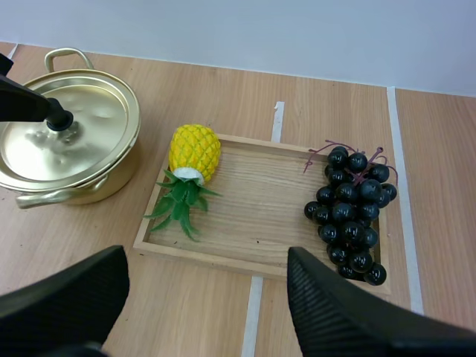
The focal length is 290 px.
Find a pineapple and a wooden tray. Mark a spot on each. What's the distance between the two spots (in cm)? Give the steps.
Pineapple: pixel (194, 155), depth ≈ 30.7 cm
Wooden tray: pixel (250, 226), depth ≈ 32.8 cm
Difference in the image plane ≈ 9.8 cm
Depth difference = 32.8 - 30.7 = 2.1 cm
Distance = √(difference in the image plane² + depth difference²) = √(9.8² + 2.1²) = 10.0 cm
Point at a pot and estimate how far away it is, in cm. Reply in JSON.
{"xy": [75, 159], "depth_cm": 29.3}
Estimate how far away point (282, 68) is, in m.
0.45
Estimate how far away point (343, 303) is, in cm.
7.0
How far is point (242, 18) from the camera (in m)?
0.38
